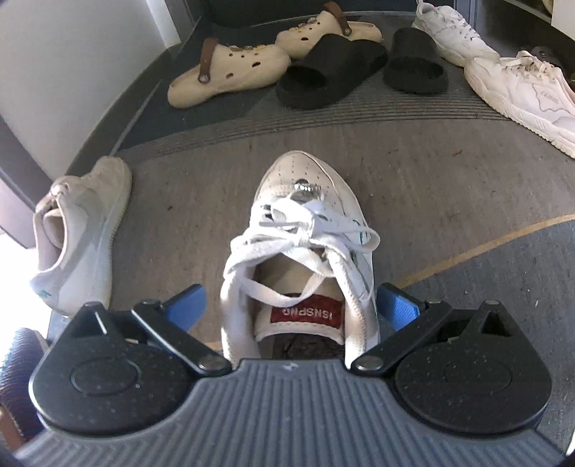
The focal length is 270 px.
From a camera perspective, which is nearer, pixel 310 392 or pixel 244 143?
pixel 310 392

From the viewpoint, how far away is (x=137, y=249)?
293mm

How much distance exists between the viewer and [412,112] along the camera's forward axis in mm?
336

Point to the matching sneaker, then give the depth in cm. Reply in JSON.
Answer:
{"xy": [83, 234], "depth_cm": 24.6}

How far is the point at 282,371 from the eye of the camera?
0.056 m

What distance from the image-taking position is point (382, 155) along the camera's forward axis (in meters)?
0.299

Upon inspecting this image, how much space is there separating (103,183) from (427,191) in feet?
1.385

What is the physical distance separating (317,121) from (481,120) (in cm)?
25.5

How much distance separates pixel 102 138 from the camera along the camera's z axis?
449 mm

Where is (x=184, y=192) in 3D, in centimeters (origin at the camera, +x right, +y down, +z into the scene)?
(-14.3, -4.3, 32.7)

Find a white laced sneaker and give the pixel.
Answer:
[306, 223]

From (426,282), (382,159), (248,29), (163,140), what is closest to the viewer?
(426,282)

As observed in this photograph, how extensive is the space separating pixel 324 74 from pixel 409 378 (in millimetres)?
416

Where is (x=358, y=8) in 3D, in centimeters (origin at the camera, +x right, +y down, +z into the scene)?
(24.8, -83.5, 75.0)

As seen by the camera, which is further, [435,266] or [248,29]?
[248,29]

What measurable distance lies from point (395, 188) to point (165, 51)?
876 mm

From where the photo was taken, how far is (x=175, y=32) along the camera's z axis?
2.158 feet

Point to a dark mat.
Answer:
[503, 298]

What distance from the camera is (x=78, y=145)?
38.7 cm

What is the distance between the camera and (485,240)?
214 millimetres
